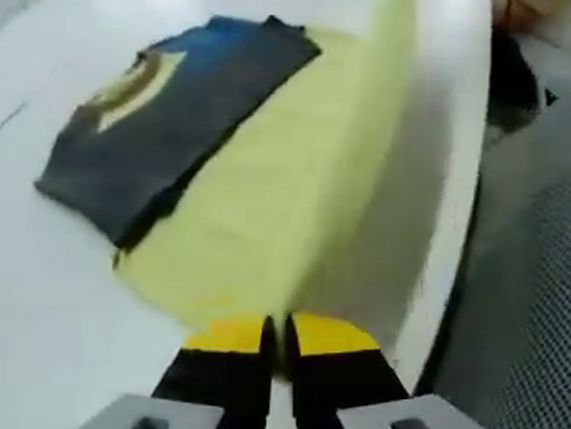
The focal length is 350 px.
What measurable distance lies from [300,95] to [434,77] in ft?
0.476

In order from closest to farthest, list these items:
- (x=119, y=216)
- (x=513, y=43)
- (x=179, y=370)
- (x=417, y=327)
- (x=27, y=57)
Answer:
1. (x=179, y=370)
2. (x=417, y=327)
3. (x=119, y=216)
4. (x=27, y=57)
5. (x=513, y=43)

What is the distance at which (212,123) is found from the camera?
0.309 m

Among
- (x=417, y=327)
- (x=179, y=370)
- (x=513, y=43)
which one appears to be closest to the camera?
(x=179, y=370)

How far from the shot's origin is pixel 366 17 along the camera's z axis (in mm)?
404

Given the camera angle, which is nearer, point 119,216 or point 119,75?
point 119,216

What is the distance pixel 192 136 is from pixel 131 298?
15.1 centimetres

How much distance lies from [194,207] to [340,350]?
0.669 feet

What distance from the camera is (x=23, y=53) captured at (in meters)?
0.504

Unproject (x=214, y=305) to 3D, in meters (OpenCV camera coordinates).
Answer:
(-0.047, 0.061, 0.225)

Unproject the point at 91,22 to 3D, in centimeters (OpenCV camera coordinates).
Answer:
(-37.2, -35.4, 52.0)

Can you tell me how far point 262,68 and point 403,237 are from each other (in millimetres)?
229

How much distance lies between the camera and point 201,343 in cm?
9.4

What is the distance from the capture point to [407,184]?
26.0cm

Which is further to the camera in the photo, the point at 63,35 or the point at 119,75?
the point at 63,35

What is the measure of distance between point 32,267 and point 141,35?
373 mm

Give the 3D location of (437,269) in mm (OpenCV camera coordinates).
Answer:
(103, 39, 222)

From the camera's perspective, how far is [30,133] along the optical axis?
1.149 feet

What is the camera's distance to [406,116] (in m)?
0.297

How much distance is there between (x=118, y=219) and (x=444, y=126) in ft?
0.954

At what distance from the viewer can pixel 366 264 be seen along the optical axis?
230 mm

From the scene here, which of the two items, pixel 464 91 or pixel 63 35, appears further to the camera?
pixel 63 35

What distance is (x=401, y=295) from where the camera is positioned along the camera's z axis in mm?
216
